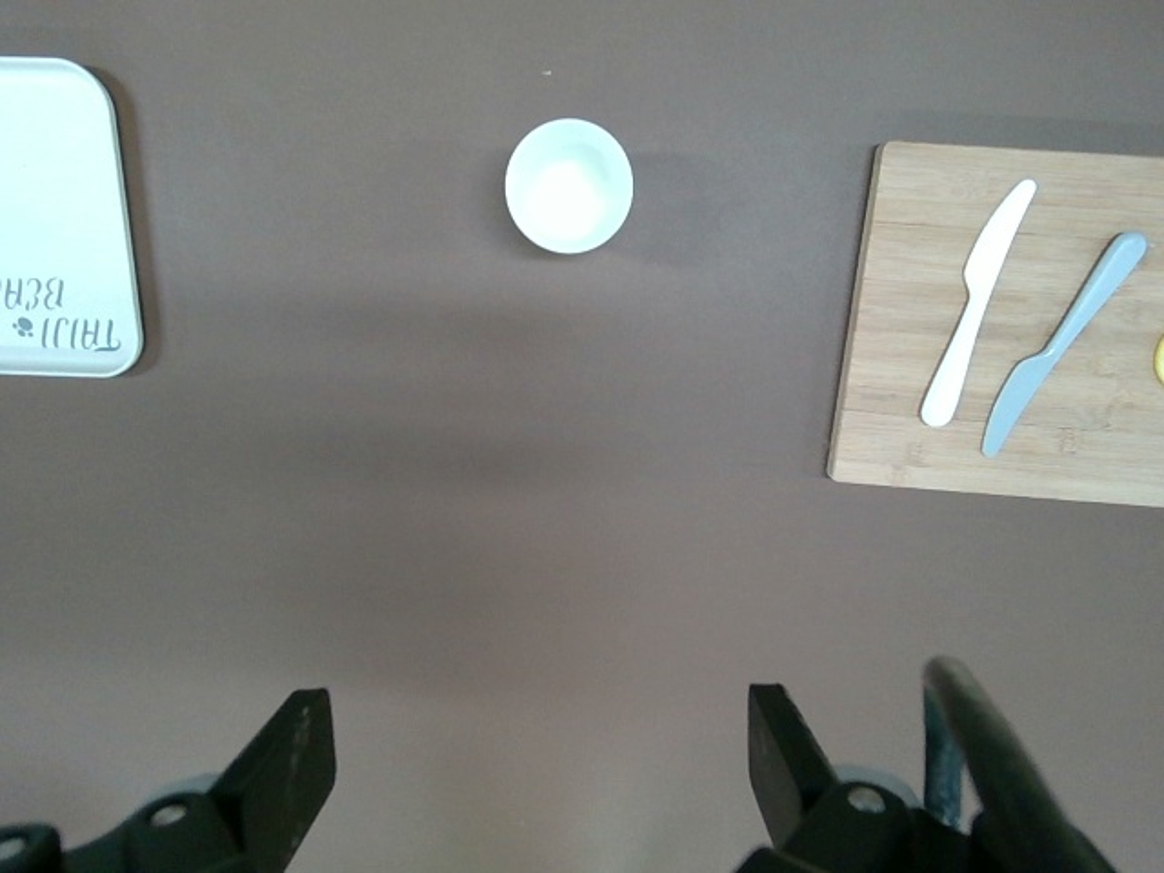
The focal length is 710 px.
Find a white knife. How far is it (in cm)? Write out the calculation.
Position in the image: (984, 264)
Endpoints: (928, 425), (1015, 186)
Size in pixels = sqrt((1015 - 928)^2 + (425 - 186)^2) = 254 px
Actual size ≈ 16.9 cm
Depth = focal length * actual size / size in pixels = 710 * 16.9 / 254 = 47.2 cm
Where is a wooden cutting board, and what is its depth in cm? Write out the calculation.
Position in the image: (1084, 441)
Endpoints: (995, 493), (1017, 150)
Size in pixels = sqrt((1017 - 995)^2 + (493 - 150)^2) = 344 px
Actual size ≈ 23.9 cm
Depth = focal length * actual size / size in pixels = 710 * 23.9 / 344 = 49.3 cm
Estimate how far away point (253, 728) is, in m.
0.615
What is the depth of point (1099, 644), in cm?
55.7
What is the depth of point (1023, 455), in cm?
51.0
